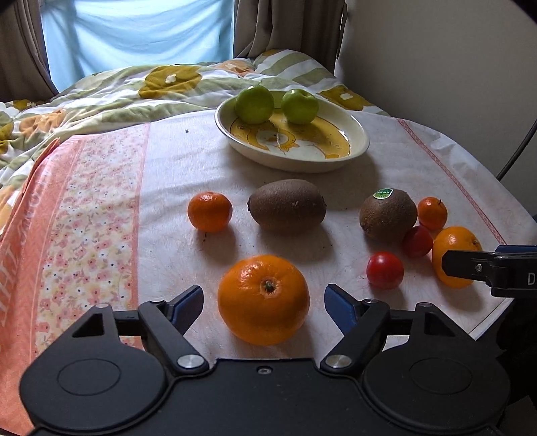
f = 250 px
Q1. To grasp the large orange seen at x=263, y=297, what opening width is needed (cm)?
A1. Approx. 5.6 centimeters.

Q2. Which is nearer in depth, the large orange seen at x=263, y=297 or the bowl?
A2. The large orange.

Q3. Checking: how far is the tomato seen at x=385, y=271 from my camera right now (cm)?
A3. Approx. 18.3 centimeters.

